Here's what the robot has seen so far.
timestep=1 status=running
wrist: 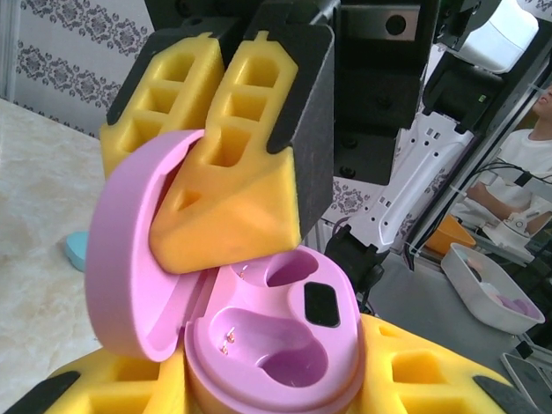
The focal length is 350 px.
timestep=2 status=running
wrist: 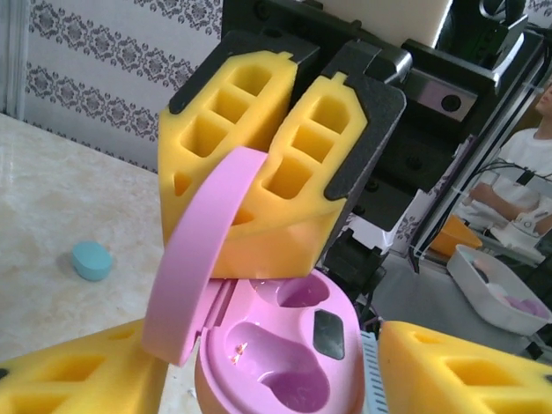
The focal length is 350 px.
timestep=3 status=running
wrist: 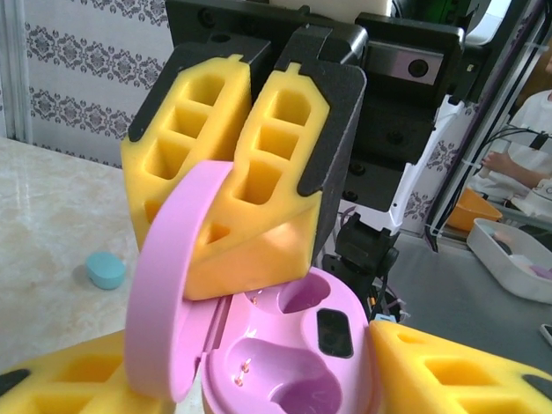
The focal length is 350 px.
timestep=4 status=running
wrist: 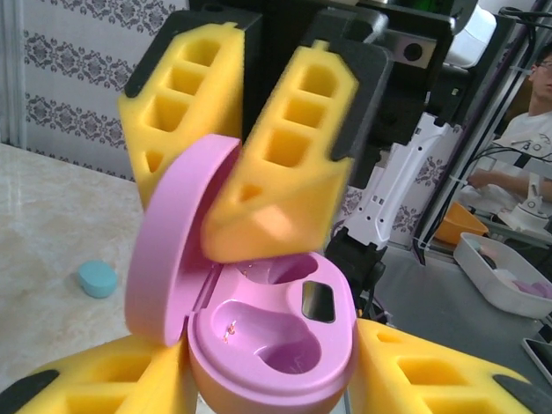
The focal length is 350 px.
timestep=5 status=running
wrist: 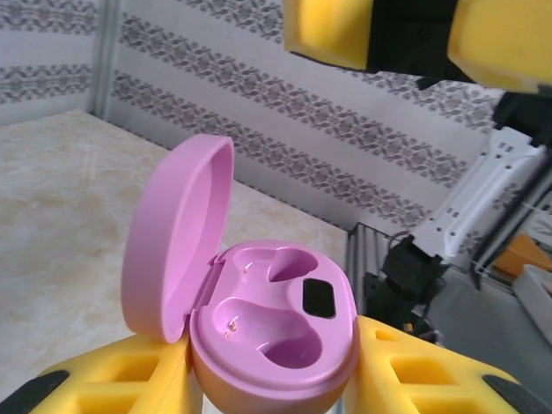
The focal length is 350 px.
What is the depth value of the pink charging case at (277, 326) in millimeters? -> ~82 mm
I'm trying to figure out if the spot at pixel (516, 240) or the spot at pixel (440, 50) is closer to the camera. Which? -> the spot at pixel (440, 50)
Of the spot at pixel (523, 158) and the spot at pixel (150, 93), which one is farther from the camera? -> the spot at pixel (150, 93)
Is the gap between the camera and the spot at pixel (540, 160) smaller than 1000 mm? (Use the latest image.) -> yep
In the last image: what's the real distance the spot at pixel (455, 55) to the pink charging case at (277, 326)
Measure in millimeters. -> ~82 mm
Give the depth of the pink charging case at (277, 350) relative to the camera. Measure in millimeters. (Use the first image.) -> ~80 mm
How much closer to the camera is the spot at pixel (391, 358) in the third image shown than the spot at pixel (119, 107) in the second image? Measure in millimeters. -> 712 mm
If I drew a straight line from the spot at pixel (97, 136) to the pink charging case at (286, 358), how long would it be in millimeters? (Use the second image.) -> ~872 mm
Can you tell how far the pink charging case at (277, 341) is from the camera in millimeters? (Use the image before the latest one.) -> ~82 mm
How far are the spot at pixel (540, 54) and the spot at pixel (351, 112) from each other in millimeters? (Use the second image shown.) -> ~777 mm
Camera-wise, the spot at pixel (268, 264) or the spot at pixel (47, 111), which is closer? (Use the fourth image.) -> the spot at pixel (268, 264)
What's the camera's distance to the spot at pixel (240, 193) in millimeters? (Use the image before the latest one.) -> ~81 mm
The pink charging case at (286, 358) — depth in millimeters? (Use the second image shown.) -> ~83 mm
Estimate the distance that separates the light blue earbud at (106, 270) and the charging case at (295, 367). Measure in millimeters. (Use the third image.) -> ~445 mm
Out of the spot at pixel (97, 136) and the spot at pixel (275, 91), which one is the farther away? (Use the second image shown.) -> the spot at pixel (97, 136)
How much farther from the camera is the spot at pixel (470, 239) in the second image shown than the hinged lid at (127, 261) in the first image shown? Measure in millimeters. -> 950 mm
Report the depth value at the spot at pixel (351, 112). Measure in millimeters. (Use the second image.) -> ~96 mm
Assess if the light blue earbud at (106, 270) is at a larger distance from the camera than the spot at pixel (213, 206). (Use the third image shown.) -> yep
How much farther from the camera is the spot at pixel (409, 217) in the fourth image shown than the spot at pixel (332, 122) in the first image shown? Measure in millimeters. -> 756 mm
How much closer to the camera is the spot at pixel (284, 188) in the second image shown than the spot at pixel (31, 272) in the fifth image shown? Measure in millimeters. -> 310 mm
